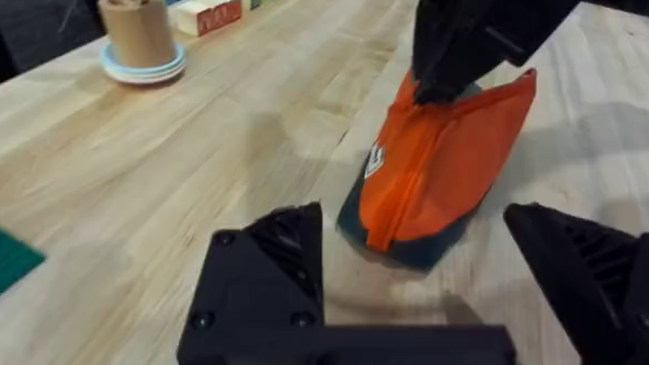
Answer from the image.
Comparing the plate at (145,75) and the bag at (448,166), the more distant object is the plate.
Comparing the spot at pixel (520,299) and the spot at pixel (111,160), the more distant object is the spot at pixel (111,160).
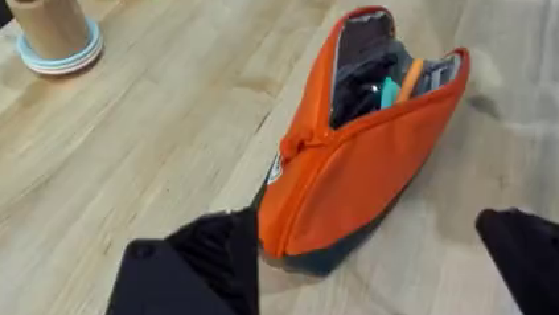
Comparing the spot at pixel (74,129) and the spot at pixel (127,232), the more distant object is the spot at pixel (74,129).
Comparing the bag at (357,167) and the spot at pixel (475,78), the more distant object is the spot at pixel (475,78).
